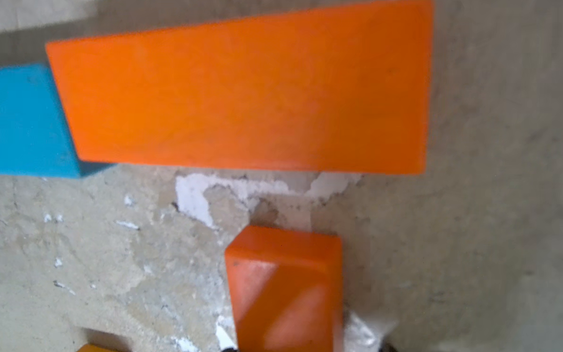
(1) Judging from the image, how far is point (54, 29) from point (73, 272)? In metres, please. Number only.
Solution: 0.089
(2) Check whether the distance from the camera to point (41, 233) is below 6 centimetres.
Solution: No.
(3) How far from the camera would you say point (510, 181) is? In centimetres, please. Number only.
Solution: 6.5
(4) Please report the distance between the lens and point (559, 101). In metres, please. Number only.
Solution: 0.057
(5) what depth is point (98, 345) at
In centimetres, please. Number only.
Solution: 15.1
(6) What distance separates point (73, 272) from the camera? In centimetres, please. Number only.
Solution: 13.9
